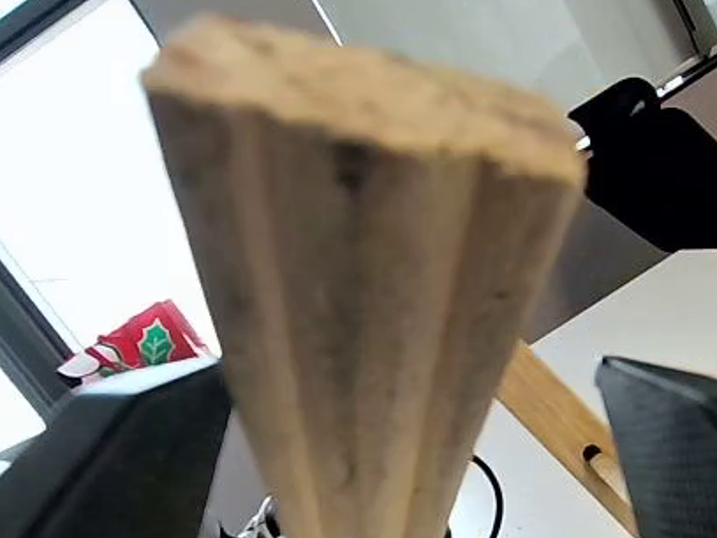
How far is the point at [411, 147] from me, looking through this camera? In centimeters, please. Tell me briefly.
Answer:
Estimated at 5.2 cm.
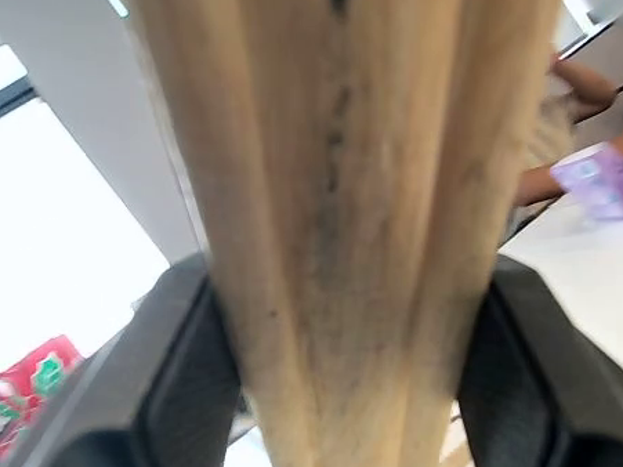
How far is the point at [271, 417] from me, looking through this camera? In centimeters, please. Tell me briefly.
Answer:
Estimated at 8.3 cm.
